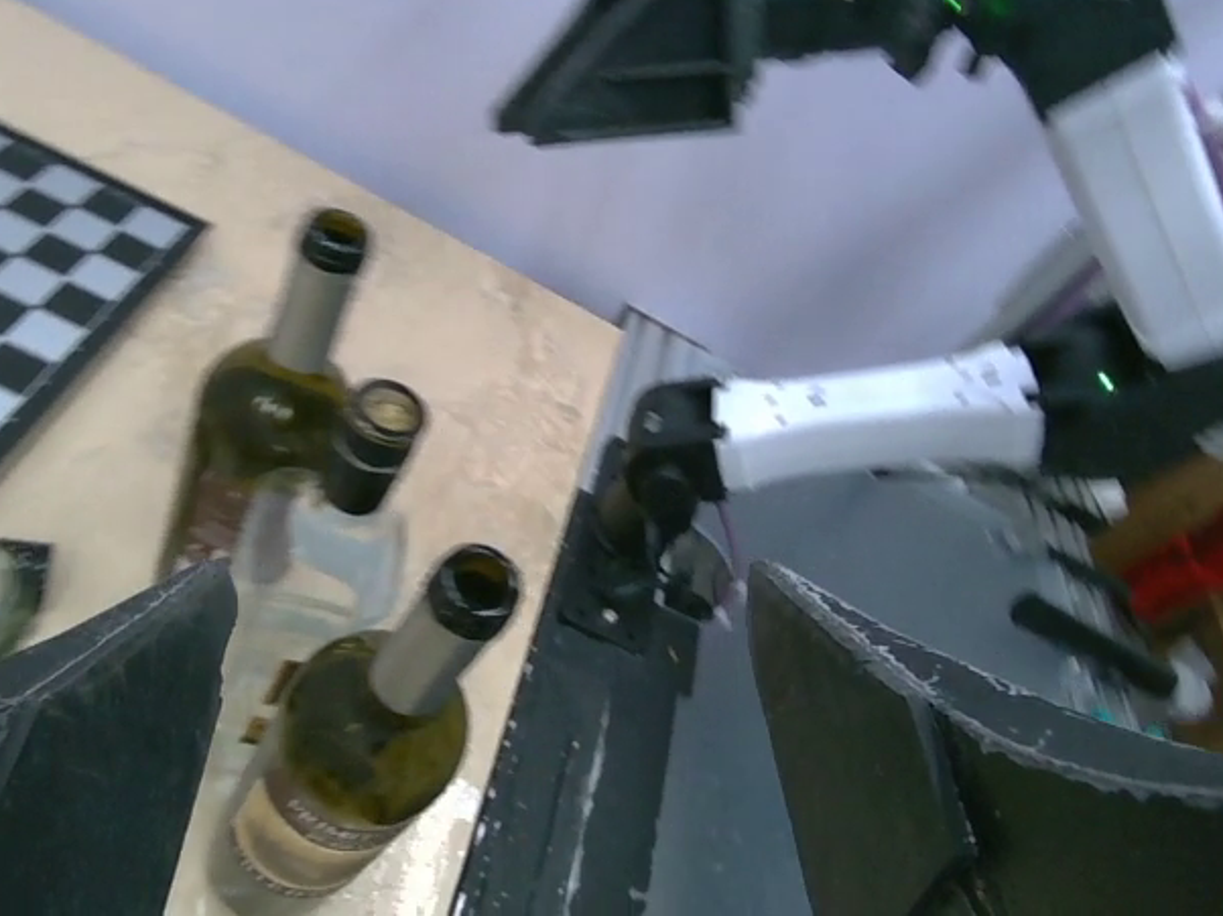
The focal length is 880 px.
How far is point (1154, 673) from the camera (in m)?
0.83
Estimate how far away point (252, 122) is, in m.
0.86
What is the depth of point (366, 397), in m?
0.30
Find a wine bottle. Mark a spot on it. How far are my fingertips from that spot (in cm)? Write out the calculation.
Where the fingertips would meet: pixel (488, 580), depth ≈ 14.8 cm
Wine bottle: pixel (358, 758), depth ≈ 30.9 cm
Forward = object depth - fingertip depth = 30.9 - 14.8 = 16.1 cm
Right of the fingertips ≈ -5.5 cm
Down from the fingertips ≈ 9.0 cm
Total distance = √(forward² + right² + down²) = √(16.1² + (-5.5)² + 9.0²) = 19.2 cm
